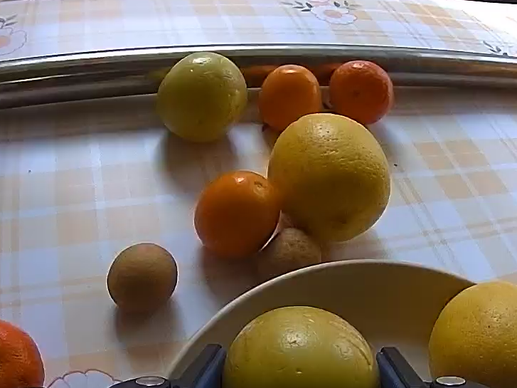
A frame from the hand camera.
Measured lengthwise in real life, which is shorter, the large yellow citrus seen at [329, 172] or the brown round fruit seen at [144, 272]? The brown round fruit
In the picture, would the brown round fruit seen at [144, 272] be moved right or left to get to the large yellow citrus? Right
Take the brown round fruit seen at [144, 272] as the reference point: in the frame, is the large yellow citrus up or down from it? Up
